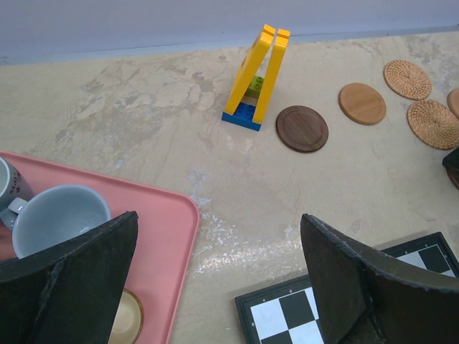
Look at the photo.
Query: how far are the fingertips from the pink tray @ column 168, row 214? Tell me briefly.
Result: The pink tray lies roughly 24.6 cm from the fingertips.
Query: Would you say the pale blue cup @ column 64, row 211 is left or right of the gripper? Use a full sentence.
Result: In this image, the pale blue cup @ column 64, row 211 sits on the gripper's left.
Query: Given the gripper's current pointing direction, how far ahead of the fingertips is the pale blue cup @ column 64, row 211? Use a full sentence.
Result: Measured along the approach axis, the fingertips are short of the pale blue cup @ column 64, row 211 by 9.1 cm.
